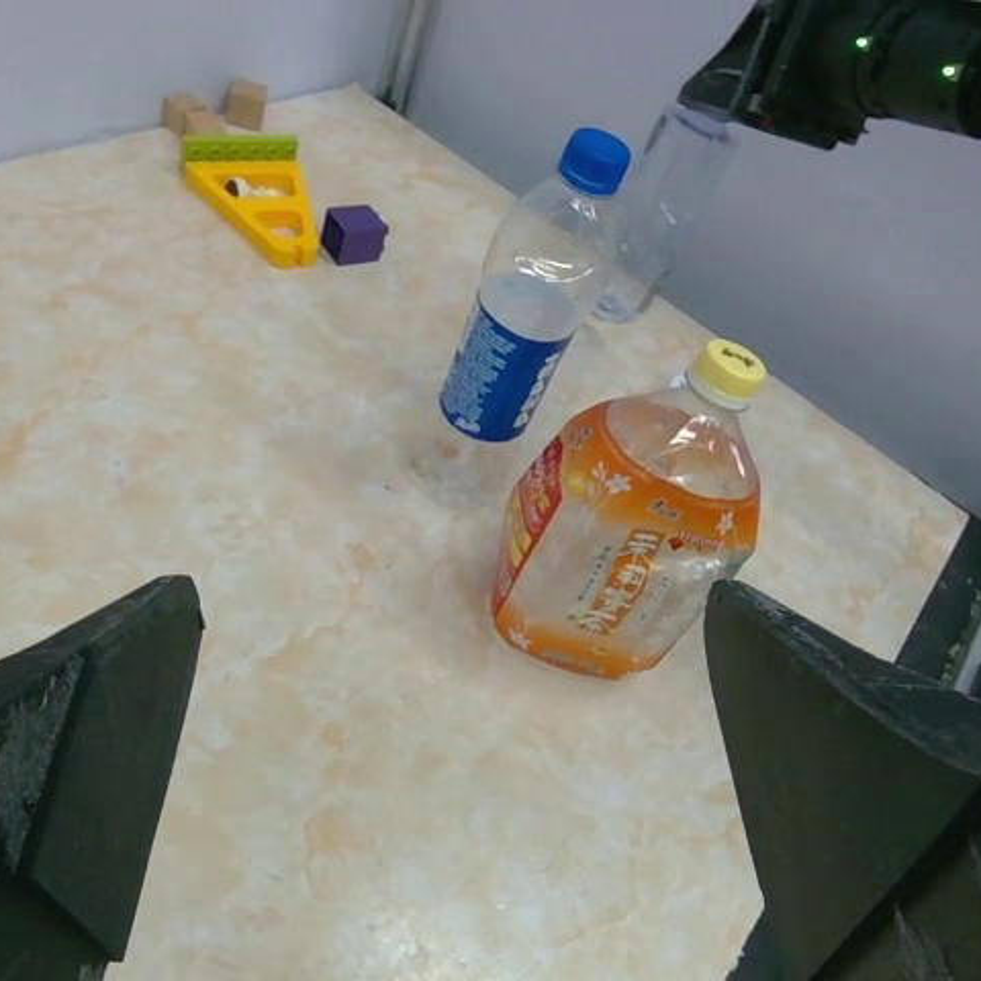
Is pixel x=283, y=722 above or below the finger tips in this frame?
below
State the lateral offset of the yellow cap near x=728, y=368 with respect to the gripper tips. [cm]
right by 12.1
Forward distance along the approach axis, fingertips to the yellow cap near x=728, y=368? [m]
0.202
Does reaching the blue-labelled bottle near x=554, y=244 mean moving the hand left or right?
right
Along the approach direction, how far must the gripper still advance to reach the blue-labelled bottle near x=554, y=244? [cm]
28.2
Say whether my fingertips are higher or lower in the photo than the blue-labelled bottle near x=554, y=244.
lower
